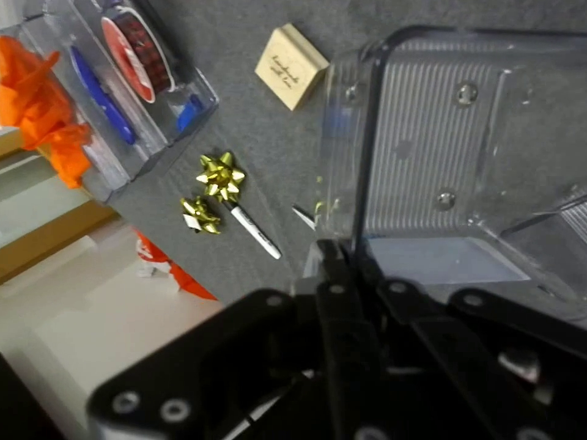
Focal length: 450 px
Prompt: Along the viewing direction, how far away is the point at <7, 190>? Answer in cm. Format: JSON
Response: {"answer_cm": 180.4}

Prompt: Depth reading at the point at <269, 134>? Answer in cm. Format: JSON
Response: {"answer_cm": 48.4}

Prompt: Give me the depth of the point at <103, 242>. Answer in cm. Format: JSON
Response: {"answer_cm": 177.1}

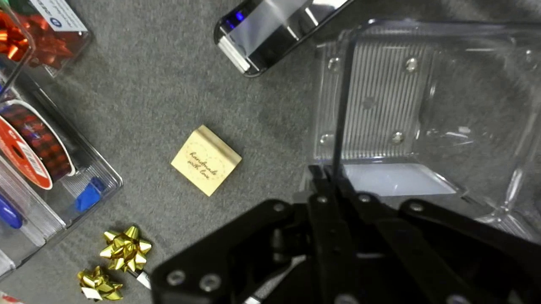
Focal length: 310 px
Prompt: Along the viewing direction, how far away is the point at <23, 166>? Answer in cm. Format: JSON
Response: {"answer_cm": 35.0}

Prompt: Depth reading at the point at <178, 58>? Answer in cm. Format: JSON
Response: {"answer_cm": 29.8}

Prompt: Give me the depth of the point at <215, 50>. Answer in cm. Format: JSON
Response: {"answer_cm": 28.4}

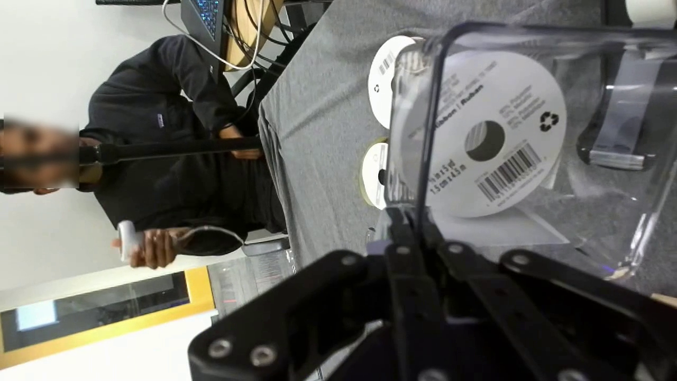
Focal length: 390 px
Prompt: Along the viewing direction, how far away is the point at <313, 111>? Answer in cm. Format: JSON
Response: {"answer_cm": 63.1}

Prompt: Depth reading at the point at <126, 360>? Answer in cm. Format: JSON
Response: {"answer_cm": 264.7}

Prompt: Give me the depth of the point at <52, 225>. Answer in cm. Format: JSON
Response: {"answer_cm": 131.4}

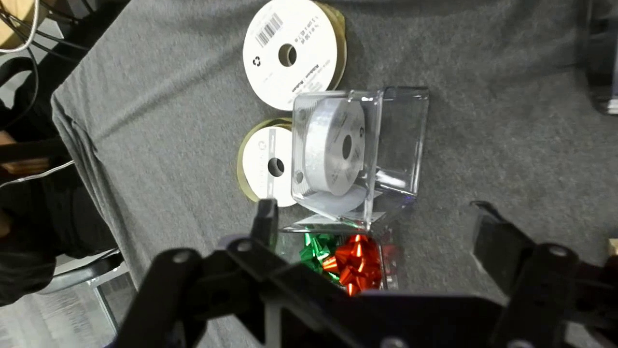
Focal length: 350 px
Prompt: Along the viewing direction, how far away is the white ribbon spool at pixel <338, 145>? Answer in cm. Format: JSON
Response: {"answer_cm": 26.0}

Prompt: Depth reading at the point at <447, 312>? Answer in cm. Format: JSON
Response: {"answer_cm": 8.8}

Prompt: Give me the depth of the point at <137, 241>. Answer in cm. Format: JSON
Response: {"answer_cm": 53.6}

